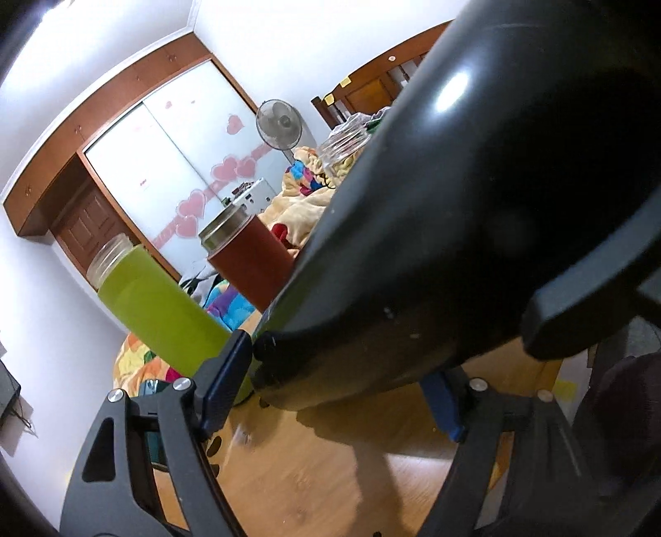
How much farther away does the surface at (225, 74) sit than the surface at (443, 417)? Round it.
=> around 1.7 m
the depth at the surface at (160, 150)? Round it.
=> around 1.6 m
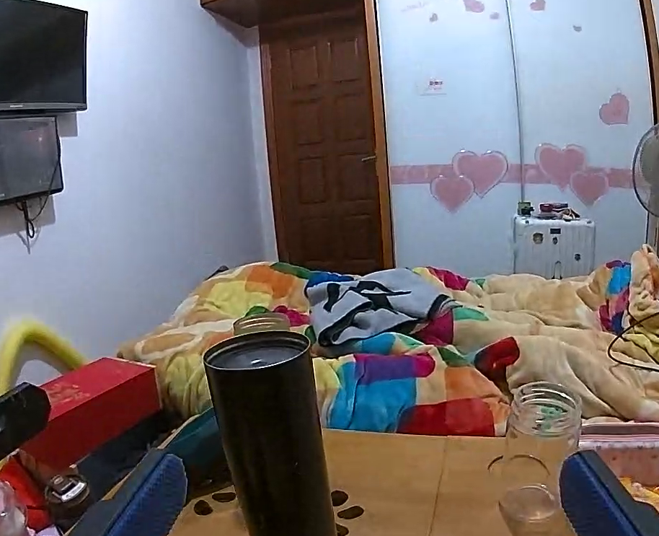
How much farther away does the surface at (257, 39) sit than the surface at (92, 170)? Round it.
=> around 1.3 m
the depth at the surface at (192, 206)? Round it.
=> around 2.4 m
